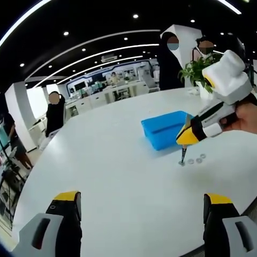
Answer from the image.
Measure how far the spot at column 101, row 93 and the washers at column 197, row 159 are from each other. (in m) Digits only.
2.58

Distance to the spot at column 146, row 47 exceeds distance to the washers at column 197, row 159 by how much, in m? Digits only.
3.99

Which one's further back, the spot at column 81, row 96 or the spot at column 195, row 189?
spot at column 81, row 96

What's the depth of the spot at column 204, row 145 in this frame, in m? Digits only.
0.27

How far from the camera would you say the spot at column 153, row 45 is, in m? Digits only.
3.78

